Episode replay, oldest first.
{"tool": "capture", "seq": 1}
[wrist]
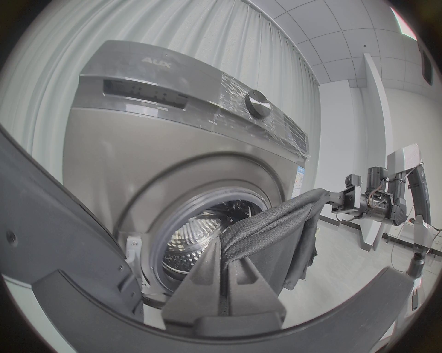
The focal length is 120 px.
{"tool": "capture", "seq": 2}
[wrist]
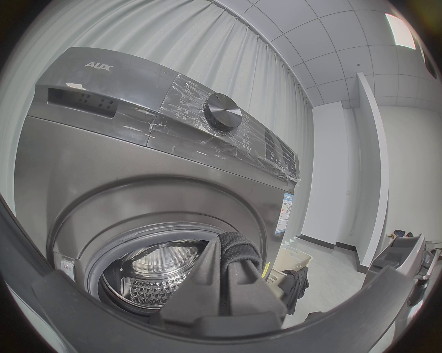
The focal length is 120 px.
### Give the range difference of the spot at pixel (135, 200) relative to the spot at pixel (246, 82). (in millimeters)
Around -819 mm

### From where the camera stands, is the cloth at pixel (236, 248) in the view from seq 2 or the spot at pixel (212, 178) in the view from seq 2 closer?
The cloth at pixel (236, 248) in the view from seq 2

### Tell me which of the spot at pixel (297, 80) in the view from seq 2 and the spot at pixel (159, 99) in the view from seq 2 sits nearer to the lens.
The spot at pixel (159, 99) in the view from seq 2

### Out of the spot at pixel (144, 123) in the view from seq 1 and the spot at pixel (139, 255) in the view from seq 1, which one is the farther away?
The spot at pixel (139, 255) in the view from seq 1

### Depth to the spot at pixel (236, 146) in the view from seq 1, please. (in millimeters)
Around 214 mm

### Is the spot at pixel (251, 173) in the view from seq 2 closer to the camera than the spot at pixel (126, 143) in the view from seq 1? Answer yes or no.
No

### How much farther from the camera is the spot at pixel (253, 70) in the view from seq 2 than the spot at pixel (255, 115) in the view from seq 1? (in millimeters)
809 mm

